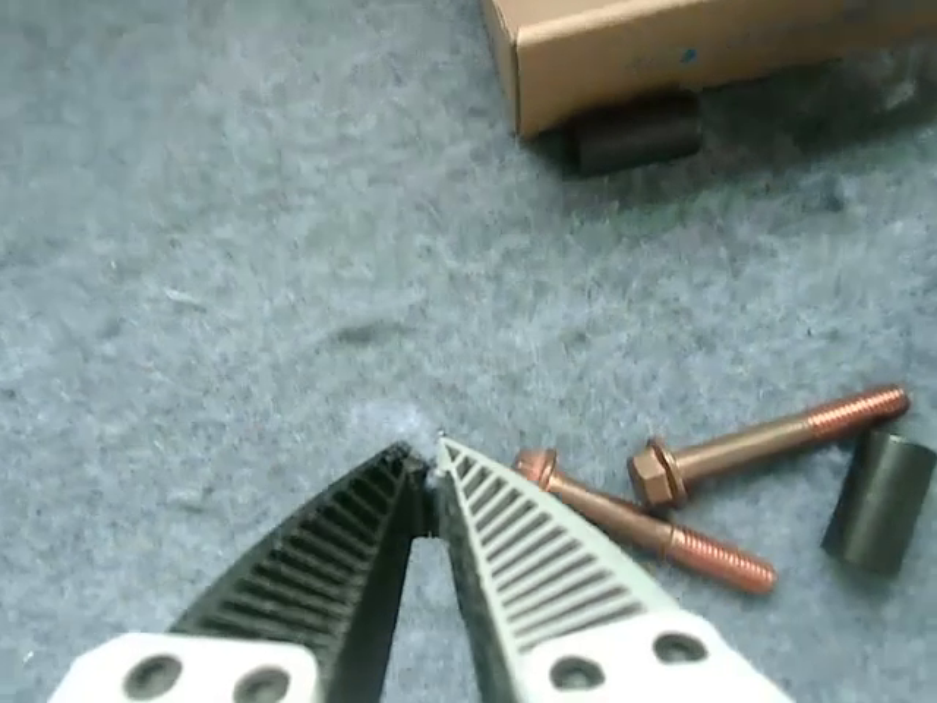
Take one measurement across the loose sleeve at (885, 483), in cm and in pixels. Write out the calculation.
Real span ≈ 3.5 cm
Endpoints: (856, 568), (902, 437)
Span in pixels = sqrt((902 - 856)^2 + (568 - 437)^2) = 139 px
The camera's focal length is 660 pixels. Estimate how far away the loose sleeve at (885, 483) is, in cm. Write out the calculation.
Depth = focal length * real span / span in pixels = 660 * 3.5 / 139 = 16.6 cm
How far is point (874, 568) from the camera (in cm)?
16.3
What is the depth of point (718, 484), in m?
0.183
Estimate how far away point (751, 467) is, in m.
0.183
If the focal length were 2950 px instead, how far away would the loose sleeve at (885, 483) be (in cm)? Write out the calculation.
Depth = focal length * real span / span in pixels = 2950 * 3.5 / 139 = 74.3 cm
